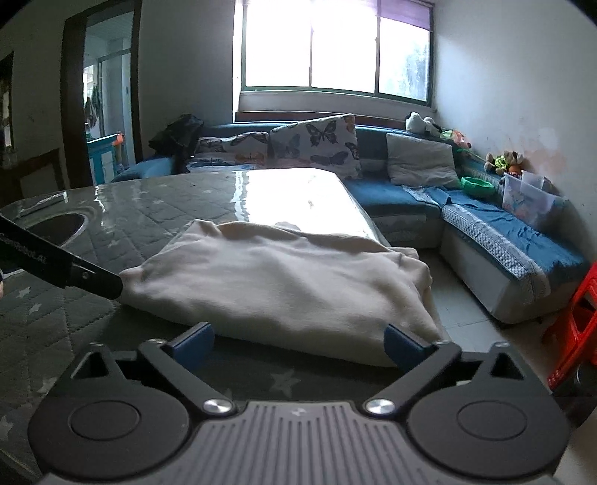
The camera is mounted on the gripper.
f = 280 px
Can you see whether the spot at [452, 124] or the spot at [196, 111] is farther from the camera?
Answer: the spot at [452, 124]
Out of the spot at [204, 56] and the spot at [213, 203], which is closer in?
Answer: the spot at [213, 203]
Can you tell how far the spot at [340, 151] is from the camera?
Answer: 1.81 meters
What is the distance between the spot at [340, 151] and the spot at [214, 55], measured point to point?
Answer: 1.19 meters
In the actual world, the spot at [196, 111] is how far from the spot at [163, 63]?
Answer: 0.51 meters
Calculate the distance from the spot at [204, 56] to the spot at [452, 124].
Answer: 2.29 meters
